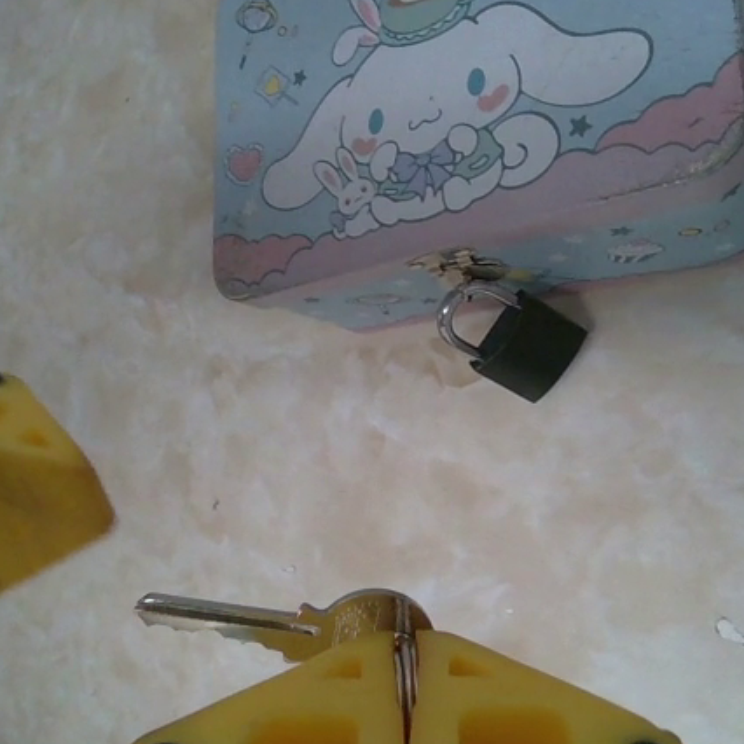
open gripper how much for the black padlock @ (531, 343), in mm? ~30 mm.
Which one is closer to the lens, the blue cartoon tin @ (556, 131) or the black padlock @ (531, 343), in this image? The blue cartoon tin.
